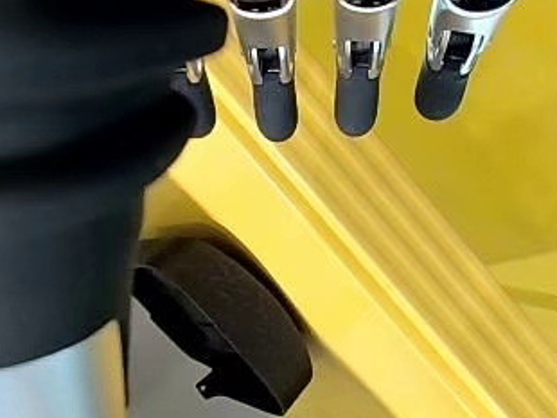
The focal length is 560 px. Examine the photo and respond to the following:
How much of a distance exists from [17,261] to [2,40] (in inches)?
0.89

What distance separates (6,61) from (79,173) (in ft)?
0.041

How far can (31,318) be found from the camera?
64 mm

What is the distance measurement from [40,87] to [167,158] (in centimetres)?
1.7

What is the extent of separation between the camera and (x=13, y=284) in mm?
61

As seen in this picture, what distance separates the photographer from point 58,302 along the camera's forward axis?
0.065 metres

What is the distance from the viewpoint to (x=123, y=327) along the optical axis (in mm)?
76

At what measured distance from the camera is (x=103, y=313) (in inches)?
2.77

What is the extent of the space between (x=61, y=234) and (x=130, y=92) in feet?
0.052

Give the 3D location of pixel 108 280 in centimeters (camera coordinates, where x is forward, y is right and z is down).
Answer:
(6.8, -2.0, 0.8)

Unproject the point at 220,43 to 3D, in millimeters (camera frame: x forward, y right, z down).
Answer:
(66, -7, -19)

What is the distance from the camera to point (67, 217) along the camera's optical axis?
0.059m

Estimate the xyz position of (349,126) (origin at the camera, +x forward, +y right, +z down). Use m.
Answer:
(0.184, 0.023, -0.027)

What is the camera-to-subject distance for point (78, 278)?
64 mm

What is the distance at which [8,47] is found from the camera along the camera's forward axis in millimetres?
48

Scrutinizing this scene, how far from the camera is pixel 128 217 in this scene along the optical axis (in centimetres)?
6.5
